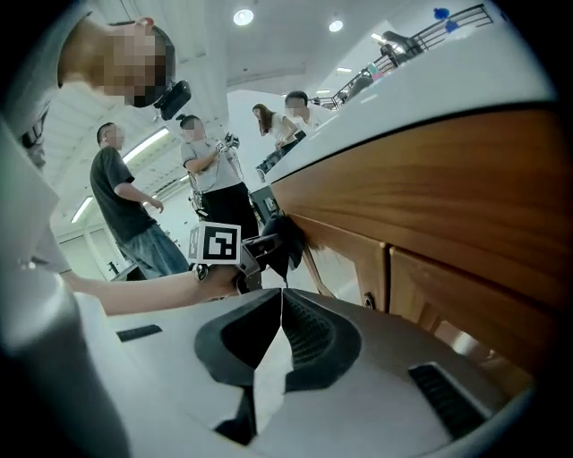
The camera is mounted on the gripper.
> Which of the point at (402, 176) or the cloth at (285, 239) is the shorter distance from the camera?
The point at (402, 176).
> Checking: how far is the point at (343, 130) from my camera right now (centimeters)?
I'd say 7cm.
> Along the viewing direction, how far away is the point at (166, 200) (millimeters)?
Depth: 4433mm.
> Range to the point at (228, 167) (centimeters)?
120cm, roughly.
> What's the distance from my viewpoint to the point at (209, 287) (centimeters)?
It's about 20cm away.
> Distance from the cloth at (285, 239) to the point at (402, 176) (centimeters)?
~27cm
